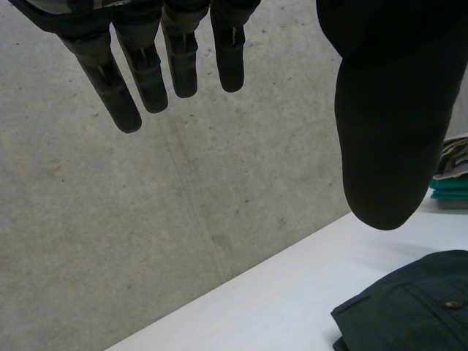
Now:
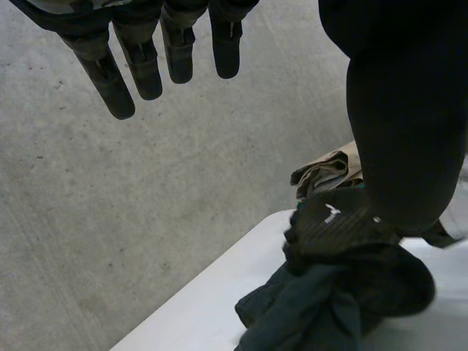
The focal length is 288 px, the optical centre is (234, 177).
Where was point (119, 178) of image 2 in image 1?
[250, 137]
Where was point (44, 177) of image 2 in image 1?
[193, 132]
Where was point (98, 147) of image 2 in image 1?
[235, 109]
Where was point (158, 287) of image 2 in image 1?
[274, 238]
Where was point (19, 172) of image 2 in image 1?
[177, 126]
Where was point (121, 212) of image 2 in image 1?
[249, 168]
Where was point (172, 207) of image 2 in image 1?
[293, 169]
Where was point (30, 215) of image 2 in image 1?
[183, 162]
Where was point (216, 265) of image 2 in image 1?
[329, 229]
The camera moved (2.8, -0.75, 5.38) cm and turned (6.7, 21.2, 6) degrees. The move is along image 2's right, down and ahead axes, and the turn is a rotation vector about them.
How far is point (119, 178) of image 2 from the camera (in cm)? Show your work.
Match in image 1: (250, 137)
Lens distortion: small
Corrected for the turn = (250, 137) rotated by (-6.7, -21.2, -6) degrees = (138, 174)
Shift in x = 138 − 119 = 19 px
Pixels from centre = 138 − 234 = -96 px
Depth = (focal length × move right − pixels from centre × move ahead) / shift = (288 × 2.8 − (-96) × 5.38) / 19 = (806.4 − (-516.48)) / 19 = 1322.88 / 19 = 69.6 cm
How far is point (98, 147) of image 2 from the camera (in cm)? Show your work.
Match in image 1: (235, 109)
Lens distortion: small
Corrected for the turn = (235, 109) rotated by (-6.7, -21.2, -6) degrees = (119, 146)
Shift in x = 119 − 98 = 21 px
Pixels from centre = 119 − 234 = -115 px
Depth = (focal length × move right − pixels from centre × move ahead) / shift = (288 × 2.8 − (-115) × 5.38) / 21 = (806.4 − (-618.7)) / 21 = 1425.1 / 21 = 67.9 cm
